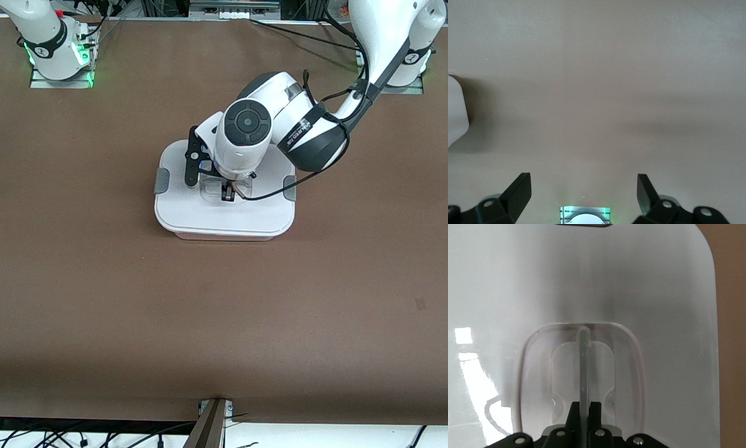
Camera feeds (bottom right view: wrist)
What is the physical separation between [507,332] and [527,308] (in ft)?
0.080

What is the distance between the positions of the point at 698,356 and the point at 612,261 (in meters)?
0.107

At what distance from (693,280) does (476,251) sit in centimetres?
17.3

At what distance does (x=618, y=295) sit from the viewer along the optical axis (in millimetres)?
186

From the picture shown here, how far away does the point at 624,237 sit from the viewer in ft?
0.607

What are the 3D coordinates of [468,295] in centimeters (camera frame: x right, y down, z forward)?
(-9.3, -3.0, 16.7)

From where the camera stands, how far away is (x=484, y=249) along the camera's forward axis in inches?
6.70

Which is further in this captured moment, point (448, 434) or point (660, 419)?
point (660, 419)

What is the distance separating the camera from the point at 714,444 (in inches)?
7.65

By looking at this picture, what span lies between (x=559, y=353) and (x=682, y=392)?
0.351ft

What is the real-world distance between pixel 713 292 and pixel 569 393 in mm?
146

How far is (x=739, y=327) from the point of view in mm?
355

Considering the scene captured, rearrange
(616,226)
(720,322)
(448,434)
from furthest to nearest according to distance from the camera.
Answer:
(720,322) → (616,226) → (448,434)

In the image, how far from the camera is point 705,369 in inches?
7.59

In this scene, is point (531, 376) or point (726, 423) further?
point (726, 423)

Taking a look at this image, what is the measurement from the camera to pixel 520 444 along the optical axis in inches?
4.28

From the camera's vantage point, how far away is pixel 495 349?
0.564 feet

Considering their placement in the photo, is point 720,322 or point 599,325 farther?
point 720,322

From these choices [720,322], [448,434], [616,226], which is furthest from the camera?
[720,322]

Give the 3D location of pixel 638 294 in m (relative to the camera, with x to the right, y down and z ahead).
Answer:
(0.034, -0.034, 0.188)

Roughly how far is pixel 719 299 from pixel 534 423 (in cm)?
32.1

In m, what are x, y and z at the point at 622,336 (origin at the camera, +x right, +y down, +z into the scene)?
(0.021, 0.000, 0.187)

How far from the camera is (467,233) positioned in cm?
16.7
